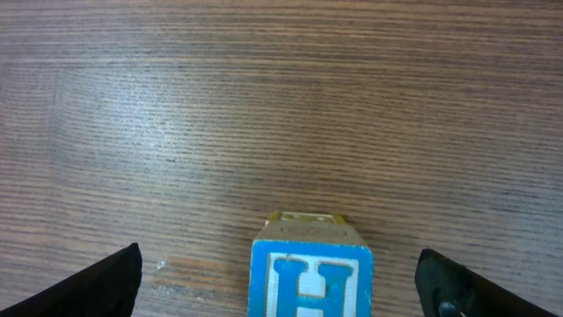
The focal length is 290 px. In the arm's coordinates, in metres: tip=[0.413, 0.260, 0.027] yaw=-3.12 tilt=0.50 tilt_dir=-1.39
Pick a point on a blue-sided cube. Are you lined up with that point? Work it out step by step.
Blue-sided cube: at (311, 263)
Where the gripper would land: (278, 262)
Error right in the image ≈ 0.011 m
Error up in the image ≈ 0.007 m
Image right, in the arm's axes = (cos(yaw), sin(yaw)) = (cos(-3.12), sin(-3.12)) = (-1.000, -0.022)
Image up, in the arm's axes = (-sin(yaw), cos(yaw)) = (0.022, -1.000)
Move = error right × image right + error up × image up = 0.011 × (-1.000, -0.022) + 0.007 × (0.022, -1.000) = (-0.011, -0.007) m
New position = tip + move = (0.413, 0.260) + (-0.011, -0.007) = (0.402, 0.253) m
Length of the move = √((-0.011)² + (-0.007)²) = 0.013 m
Lined up (within 0.02 m)? 0.013 < 0.02, so yes
